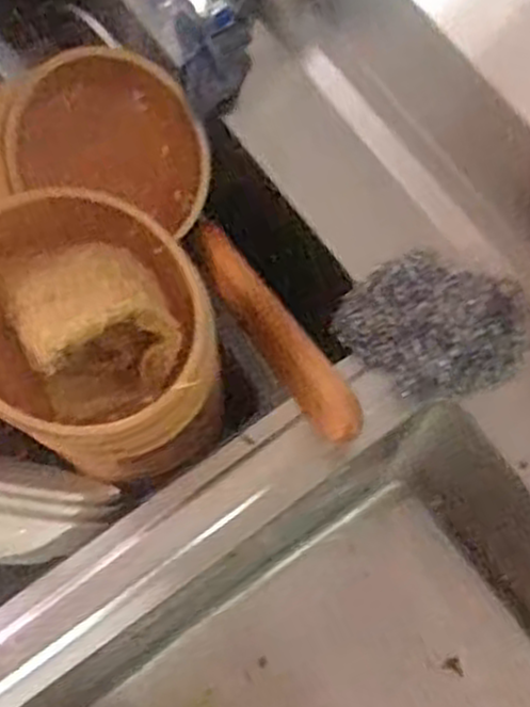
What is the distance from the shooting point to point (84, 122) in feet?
1.799

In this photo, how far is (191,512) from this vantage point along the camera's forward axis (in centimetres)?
47.2

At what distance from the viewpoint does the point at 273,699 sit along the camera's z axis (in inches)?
26.52

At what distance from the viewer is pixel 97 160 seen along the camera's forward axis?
22.30 inches

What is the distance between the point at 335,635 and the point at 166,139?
40.5 centimetres

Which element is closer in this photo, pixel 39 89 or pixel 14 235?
pixel 14 235

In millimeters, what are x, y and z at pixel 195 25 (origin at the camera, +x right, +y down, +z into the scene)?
(-42, -202, 550)

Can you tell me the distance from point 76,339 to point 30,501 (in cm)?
11.0

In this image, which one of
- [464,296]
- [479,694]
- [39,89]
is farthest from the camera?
[479,694]

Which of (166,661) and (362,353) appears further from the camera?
(166,661)

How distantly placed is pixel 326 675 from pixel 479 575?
5.92 inches

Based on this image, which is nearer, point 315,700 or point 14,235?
point 14,235

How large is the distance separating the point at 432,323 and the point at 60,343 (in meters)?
0.201

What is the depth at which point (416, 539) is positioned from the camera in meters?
0.684

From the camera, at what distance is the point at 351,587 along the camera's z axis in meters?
0.684

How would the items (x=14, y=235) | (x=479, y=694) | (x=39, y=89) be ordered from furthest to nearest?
(x=479, y=694)
(x=39, y=89)
(x=14, y=235)

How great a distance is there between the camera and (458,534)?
0.679 m

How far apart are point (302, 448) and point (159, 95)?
9.46 inches

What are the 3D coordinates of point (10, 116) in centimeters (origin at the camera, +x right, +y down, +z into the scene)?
(-15.3, -14.1, 53.4)

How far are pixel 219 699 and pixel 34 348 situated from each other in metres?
0.395

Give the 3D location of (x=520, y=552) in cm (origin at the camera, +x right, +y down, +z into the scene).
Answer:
(20.7, 16.1, 66.6)

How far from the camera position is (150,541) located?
46.6 cm

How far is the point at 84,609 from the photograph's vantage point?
45.6 cm
